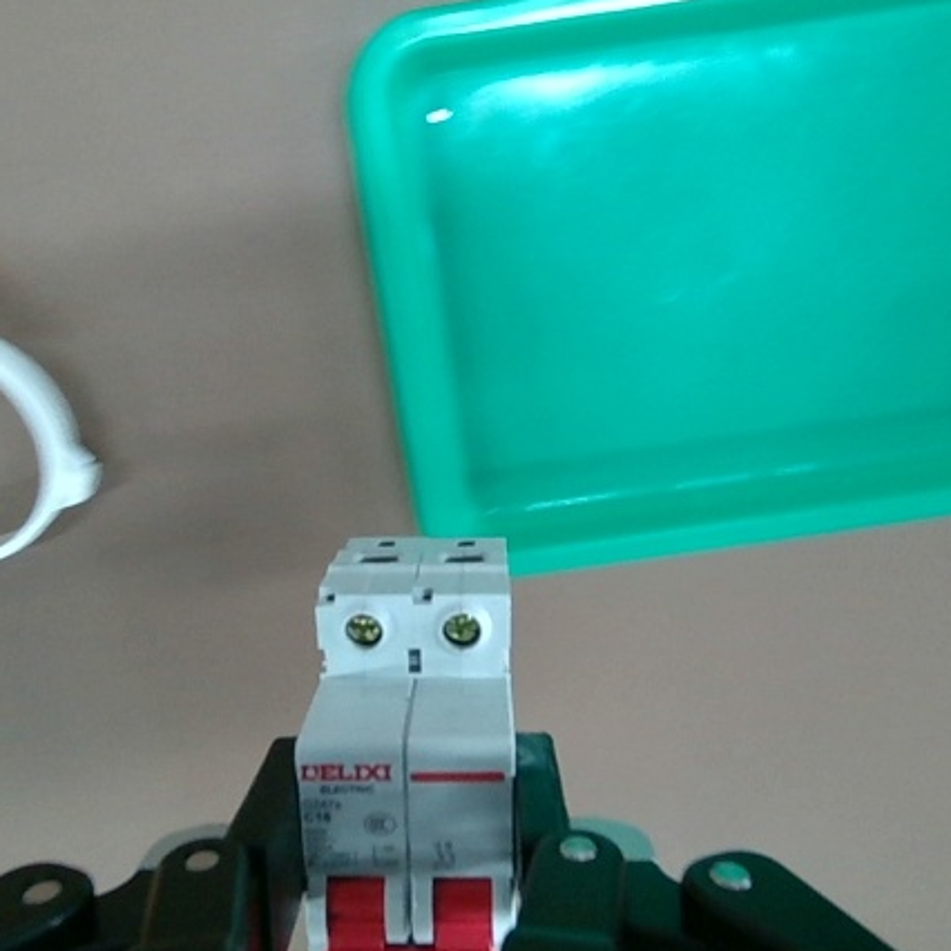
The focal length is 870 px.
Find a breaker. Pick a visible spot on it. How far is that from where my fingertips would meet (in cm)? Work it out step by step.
Where the fingertips would meet: pixel (410, 780), depth ~ 16.4 cm
Breaker: pixel (405, 762), depth ~ 13.9 cm
Ahead = object depth - fingertip depth = 13.9 - 16.4 = -2.5 cm
Right of the fingertips ~ 0.1 cm
Down from the fingertips ~ -1.2 cm
Distance = sqrt(ahead**2 + right**2 + down**2) = sqrt((-2.5)**2 + 0.1**2 + (-1.2)**2) = 2.8 cm
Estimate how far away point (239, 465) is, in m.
0.442
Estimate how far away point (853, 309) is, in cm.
42.3
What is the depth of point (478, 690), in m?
0.154
